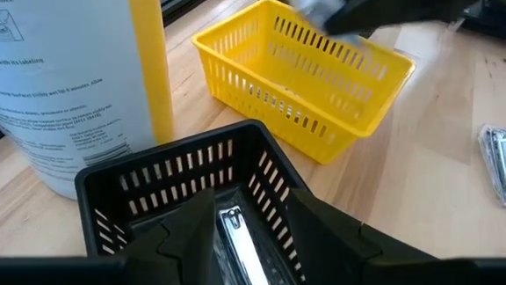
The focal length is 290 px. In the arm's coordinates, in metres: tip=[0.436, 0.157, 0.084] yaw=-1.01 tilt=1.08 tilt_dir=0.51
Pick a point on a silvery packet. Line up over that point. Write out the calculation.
Silvery packet: at (238, 249)
Going straight down, the gripper lands at: (234, 273)
Offset right in the picture ≈ 0.002 m
Offset up in the picture ≈ 0.013 m
Picture right, in the arm's axes = (cos(yaw), sin(yaw)) = (cos(-1.01), sin(-1.01)) = (0.532, -0.847)
Picture up, in the arm's axes = (-sin(yaw), cos(yaw)) = (0.847, 0.532)
Move = offset right * picture right + offset up * picture up = 0.002 * (0.532, -0.847) + 0.013 * (0.847, 0.532) = (0.012, 0.005) m
Target = tip + move = (0.436, 0.157) + (0.012, 0.005) = (0.448, 0.162) m
Length of the move = sqrt(0.012^2 + 0.005^2) = 0.013 m
Lined up to begin with (within 0.02 m)? 0.013 < 0.02, so yes
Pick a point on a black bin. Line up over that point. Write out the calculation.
Black bin: at (173, 170)
Going straight down, the gripper lands at: (234, 273)
Offset right in the picture ≈ -0.040 m
Offset up in the picture ≈ 0.051 m
Picture right, in the arm's axes = (cos(yaw), sin(yaw)) = (cos(-1.01), sin(-1.01)) = (0.532, -0.847)
Picture up, in the arm's axes = (-sin(yaw), cos(yaw)) = (0.847, 0.532)
Move = offset right * picture right + offset up * picture up = -0.040 * (0.532, -0.847) + 0.051 * (0.847, 0.532) = (0.022, 0.061) m
Target = tip + move = (0.436, 0.157) + (0.022, 0.061) = (0.458, 0.218) m
Length of the move = sqrt(0.022^2 + 0.061^2) = 0.065 m
Lined up to begin with (within 0.02 m)? 0.065 >= 0.02, so no
